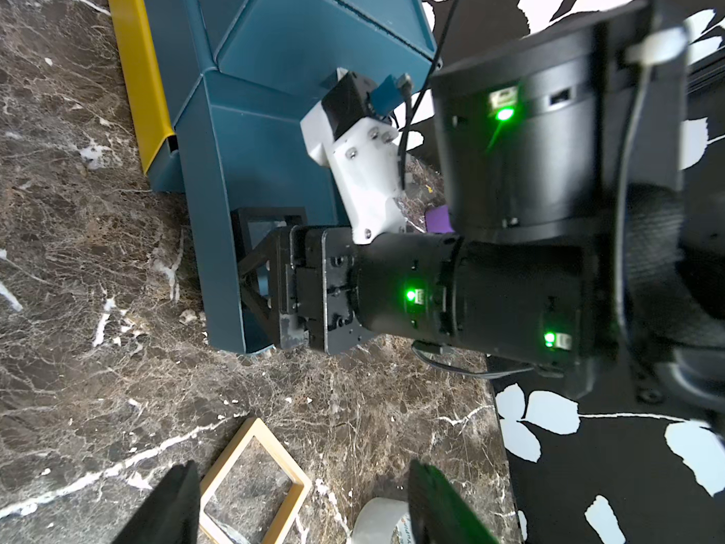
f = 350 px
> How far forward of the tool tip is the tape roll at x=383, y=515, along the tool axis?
Around 17.3 centimeters to go.
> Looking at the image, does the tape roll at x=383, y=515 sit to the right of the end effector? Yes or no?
yes
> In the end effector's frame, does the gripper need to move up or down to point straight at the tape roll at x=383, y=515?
Move the gripper down.
